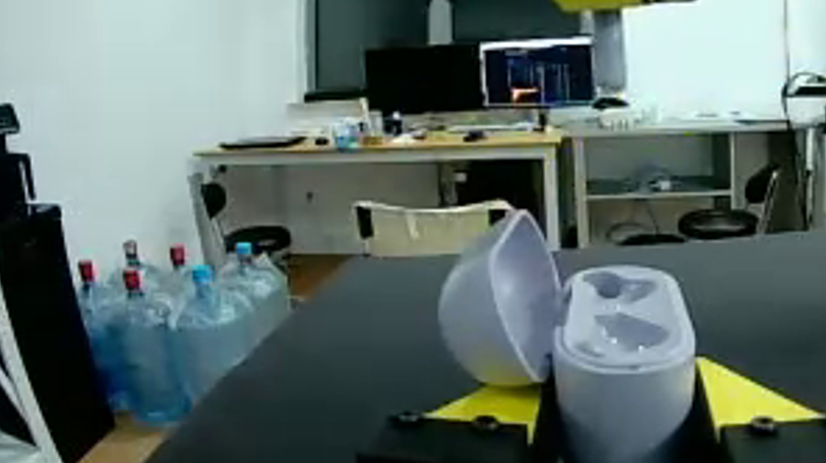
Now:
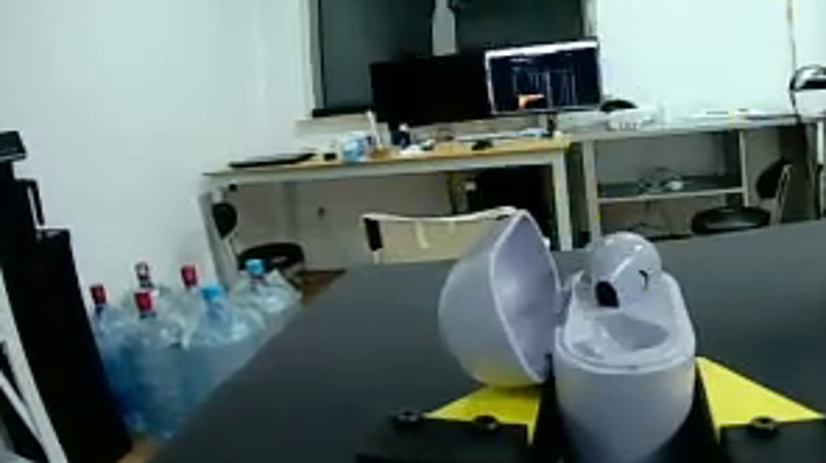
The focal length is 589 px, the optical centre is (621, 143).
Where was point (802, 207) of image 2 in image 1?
[789, 212]
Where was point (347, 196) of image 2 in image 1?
[336, 182]
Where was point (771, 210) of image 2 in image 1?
[758, 214]
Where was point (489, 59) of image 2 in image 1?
[484, 51]
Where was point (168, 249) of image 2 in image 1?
[157, 228]
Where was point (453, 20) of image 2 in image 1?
[449, 10]
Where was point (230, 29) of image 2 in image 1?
[226, 9]
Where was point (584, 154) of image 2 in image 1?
[575, 150]
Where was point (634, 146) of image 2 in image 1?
[625, 144]
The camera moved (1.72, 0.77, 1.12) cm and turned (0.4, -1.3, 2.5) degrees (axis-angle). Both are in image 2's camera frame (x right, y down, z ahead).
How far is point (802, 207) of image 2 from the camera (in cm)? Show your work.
Same point in image 1: (789, 212)
Lens distortion: small
Without the rotation = (789, 212) rotated by (-0.4, 1.3, -2.5) degrees = (807, 209)
Parallax in x = 807 − 802 = 5 px, too small to triangulate
Depth ≈ 254.7 cm
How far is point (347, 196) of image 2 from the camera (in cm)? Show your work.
Same point in image 1: (336, 182)
Lens distortion: too large to triangulate
Depth ≈ 268.4 cm
